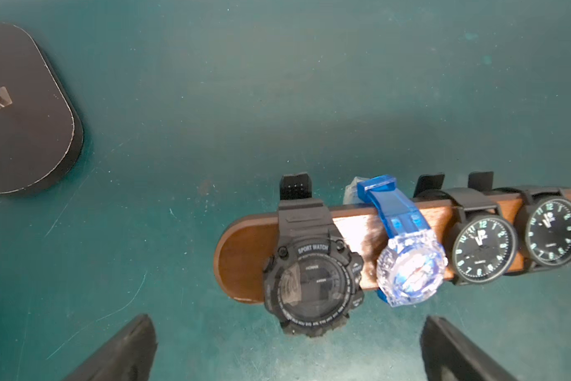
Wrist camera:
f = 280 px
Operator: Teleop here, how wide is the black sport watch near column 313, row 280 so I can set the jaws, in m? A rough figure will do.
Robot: 0.04m
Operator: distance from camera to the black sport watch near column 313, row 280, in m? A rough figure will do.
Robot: 0.13m
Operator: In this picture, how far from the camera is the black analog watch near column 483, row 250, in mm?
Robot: 156mm
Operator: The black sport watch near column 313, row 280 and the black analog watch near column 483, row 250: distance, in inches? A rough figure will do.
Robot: 4in
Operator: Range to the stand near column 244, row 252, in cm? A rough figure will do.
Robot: 16cm
